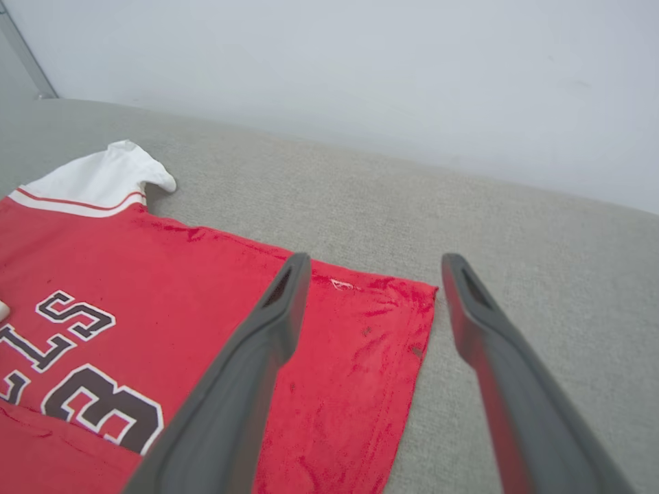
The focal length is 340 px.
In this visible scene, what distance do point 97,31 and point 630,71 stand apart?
0.989 meters

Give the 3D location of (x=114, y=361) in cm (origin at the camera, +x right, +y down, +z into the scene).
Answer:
(-14.7, 7.9, 24.6)

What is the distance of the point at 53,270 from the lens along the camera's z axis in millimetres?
308

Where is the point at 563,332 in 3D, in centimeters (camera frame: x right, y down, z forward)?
(17.8, 6.6, 23.6)

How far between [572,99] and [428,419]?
1.616ft

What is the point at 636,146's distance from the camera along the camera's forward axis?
1.437 ft

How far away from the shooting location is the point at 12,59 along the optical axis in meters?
0.867

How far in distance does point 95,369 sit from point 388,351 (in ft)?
0.659

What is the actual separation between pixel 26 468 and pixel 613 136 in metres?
0.713

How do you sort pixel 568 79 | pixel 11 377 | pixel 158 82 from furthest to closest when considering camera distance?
pixel 158 82, pixel 568 79, pixel 11 377

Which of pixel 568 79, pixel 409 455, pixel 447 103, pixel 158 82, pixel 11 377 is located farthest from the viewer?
pixel 158 82

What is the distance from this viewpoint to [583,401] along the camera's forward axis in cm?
20.2

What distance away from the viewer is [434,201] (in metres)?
0.352

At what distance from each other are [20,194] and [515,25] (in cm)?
63.2

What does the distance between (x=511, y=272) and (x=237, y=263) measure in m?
0.236

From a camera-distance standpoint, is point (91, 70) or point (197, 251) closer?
point (197, 251)

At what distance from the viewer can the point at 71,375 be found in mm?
243

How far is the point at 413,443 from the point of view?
0.649 ft

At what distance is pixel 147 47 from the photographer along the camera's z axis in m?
0.717

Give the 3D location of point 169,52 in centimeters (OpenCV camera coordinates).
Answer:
(-31.9, -39.1, 69.9)

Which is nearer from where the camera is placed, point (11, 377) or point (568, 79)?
point (11, 377)

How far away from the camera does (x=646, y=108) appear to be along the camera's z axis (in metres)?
0.402

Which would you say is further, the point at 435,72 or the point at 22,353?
the point at 435,72
